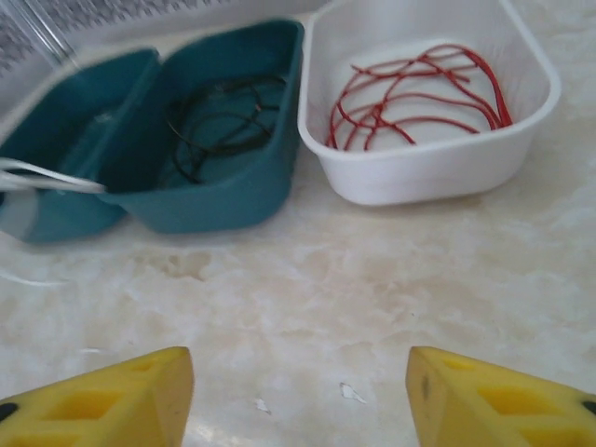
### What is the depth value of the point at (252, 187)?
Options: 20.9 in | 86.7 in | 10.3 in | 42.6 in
10.3 in

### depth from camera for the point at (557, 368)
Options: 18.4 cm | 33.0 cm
18.4 cm

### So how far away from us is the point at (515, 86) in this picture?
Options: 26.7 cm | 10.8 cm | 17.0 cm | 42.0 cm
26.7 cm

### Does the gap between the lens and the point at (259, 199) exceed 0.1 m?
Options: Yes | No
Yes

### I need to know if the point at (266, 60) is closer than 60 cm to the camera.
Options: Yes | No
Yes

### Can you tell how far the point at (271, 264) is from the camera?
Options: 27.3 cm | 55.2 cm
27.3 cm

